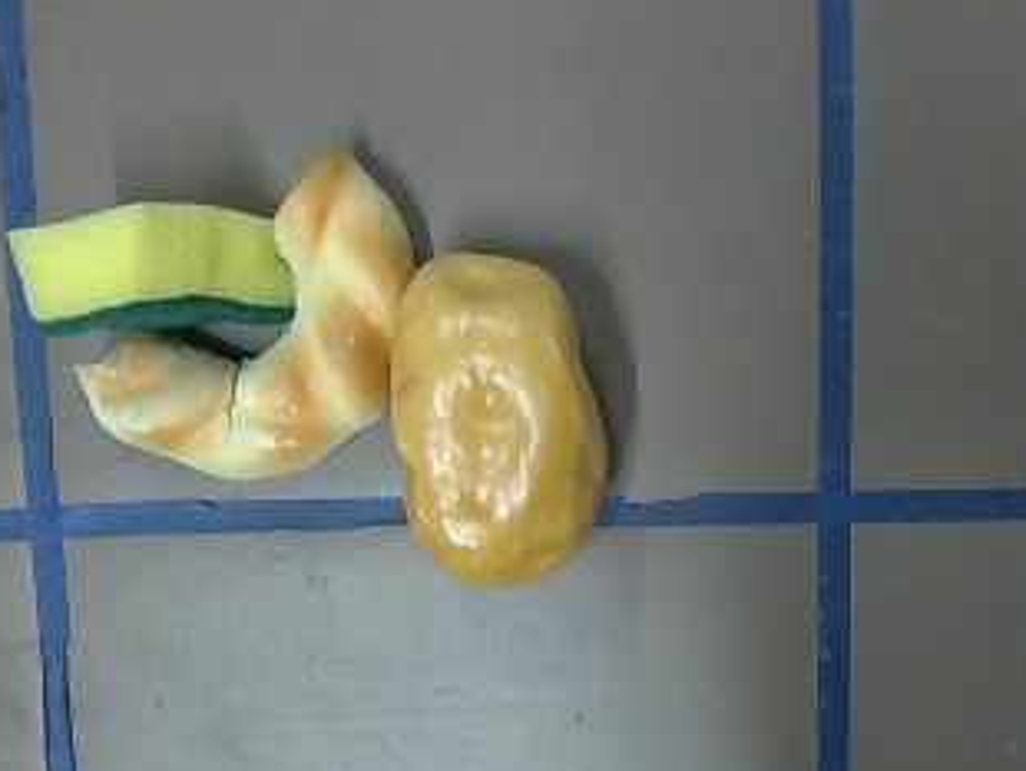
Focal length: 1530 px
**How wide do my fingers need to spread to hold the wedge?**
3.3 cm

**How long is the wedge, as best you can tell?**
7.2 cm

**Compute the depth of the pastry in camera coordinates.**
42.8 cm

**the depth at the wedge?**
40.1 cm

